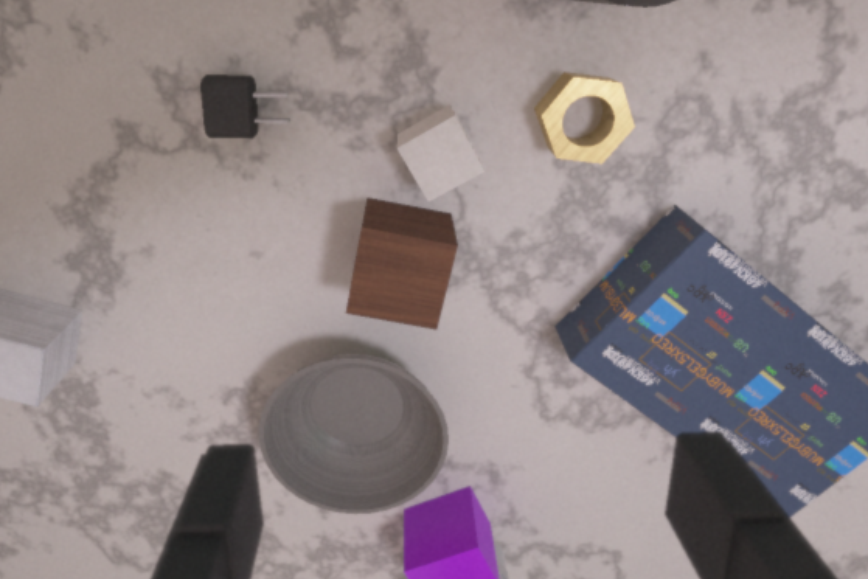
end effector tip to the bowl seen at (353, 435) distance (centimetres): 30.6
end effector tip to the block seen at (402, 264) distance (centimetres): 20.6
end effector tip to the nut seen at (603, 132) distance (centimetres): 24.9
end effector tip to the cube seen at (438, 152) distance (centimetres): 21.5
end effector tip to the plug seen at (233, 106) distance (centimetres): 24.8
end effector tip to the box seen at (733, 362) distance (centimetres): 28.3
